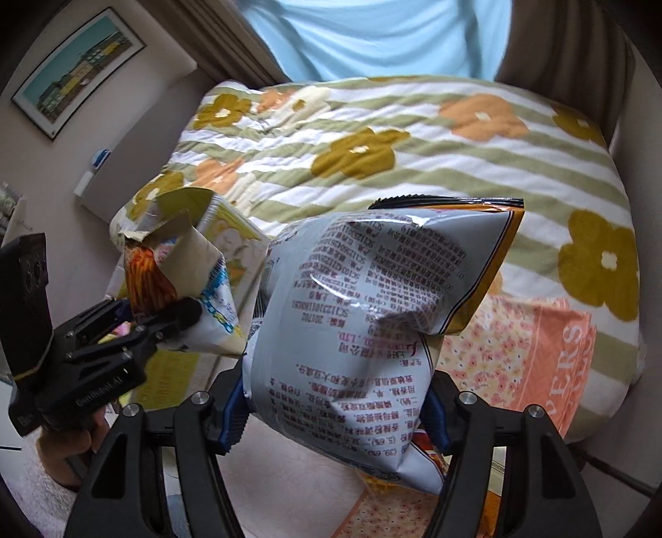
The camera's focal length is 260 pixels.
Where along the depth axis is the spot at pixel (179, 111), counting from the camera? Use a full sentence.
The spot at pixel (179, 111) is at a depth of 1016 millimeters.
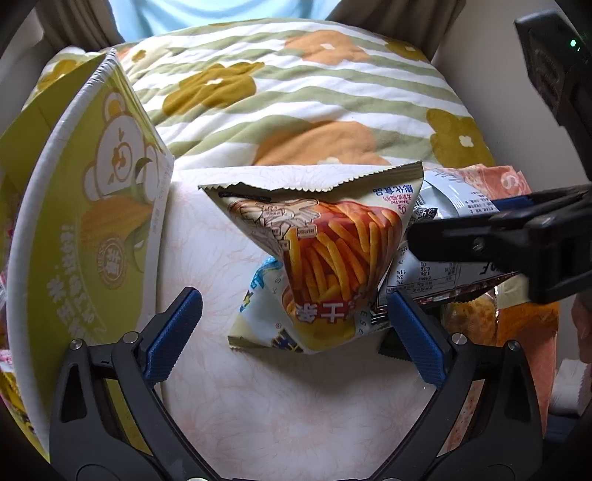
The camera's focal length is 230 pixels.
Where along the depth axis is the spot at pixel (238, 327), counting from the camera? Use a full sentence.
The spot at pixel (238, 327) is at a depth of 142 millimeters.
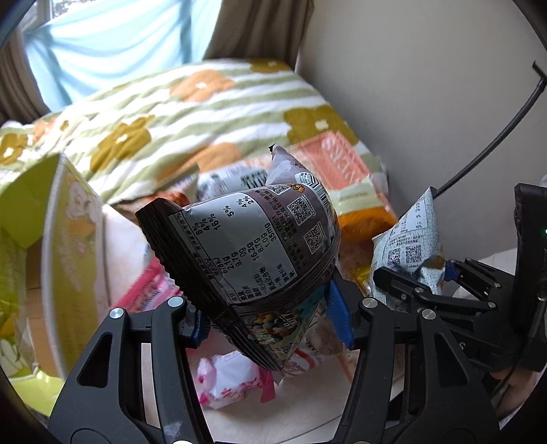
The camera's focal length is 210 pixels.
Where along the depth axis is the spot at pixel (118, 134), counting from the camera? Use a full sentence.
The spot at pixel (118, 134) is at a depth of 585 millimeters.
